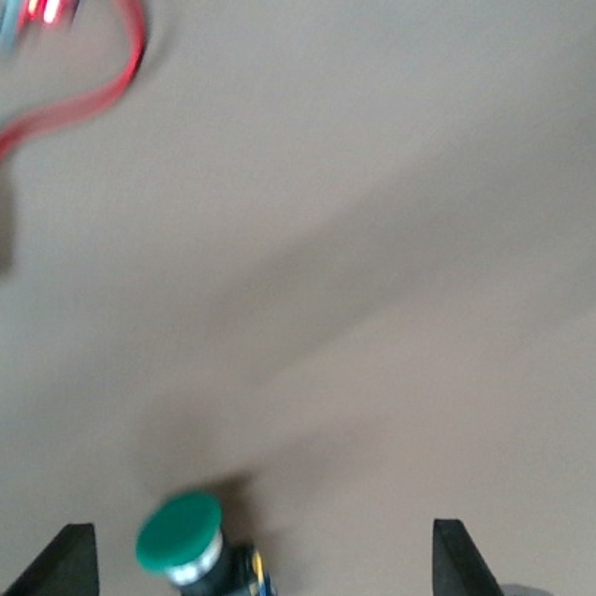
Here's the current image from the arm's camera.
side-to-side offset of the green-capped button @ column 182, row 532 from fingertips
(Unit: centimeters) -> 3.9 cm to the left
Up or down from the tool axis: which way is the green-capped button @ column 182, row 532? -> down
